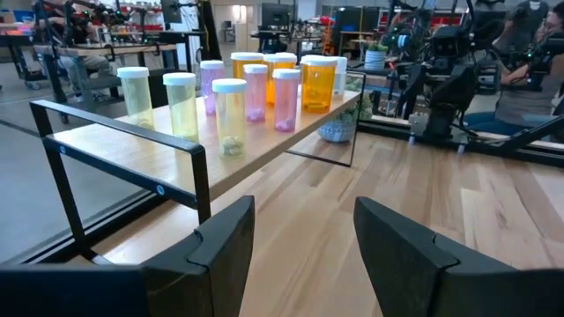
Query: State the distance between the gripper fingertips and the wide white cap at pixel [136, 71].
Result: 23.6 cm
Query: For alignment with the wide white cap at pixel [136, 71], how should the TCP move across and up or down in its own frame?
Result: 14.8 cm left, 4.4 cm up
